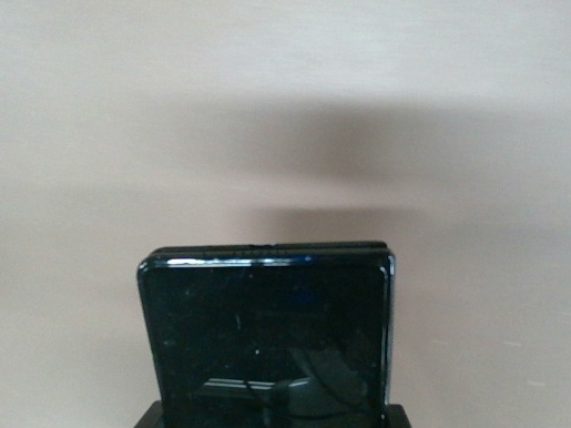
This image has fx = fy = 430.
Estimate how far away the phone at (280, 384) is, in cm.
13.2
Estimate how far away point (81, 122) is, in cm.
21.4
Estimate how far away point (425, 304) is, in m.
0.228
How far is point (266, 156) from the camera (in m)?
0.209
